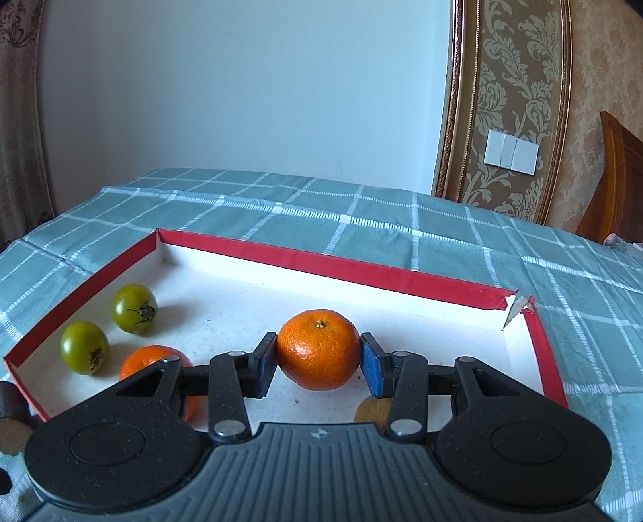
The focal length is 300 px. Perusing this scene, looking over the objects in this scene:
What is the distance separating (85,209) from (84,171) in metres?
0.539

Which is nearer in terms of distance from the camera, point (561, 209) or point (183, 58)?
point (183, 58)

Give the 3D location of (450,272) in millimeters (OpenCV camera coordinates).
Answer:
(133, 5, 284)

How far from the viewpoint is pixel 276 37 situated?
1.857ft

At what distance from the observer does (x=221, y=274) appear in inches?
9.69

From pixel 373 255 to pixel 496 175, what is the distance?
578 mm

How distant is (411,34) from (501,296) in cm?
69.8

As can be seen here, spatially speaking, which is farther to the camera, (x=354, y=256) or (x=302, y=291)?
(x=354, y=256)

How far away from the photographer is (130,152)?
28.06 inches

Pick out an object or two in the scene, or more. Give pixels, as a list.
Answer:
- tangerine (149, 361)

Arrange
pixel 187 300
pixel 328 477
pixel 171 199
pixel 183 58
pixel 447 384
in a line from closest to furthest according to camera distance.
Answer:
pixel 328 477, pixel 447 384, pixel 187 300, pixel 171 199, pixel 183 58

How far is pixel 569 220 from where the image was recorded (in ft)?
2.480

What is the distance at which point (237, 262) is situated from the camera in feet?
0.788

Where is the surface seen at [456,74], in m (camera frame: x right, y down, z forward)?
(0.310, -0.432, 0.519)

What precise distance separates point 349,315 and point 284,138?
24.44 inches

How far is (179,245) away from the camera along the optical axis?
0.250 meters

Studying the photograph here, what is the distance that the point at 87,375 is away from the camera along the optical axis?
14.4 centimetres

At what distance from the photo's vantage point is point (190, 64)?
0.594m
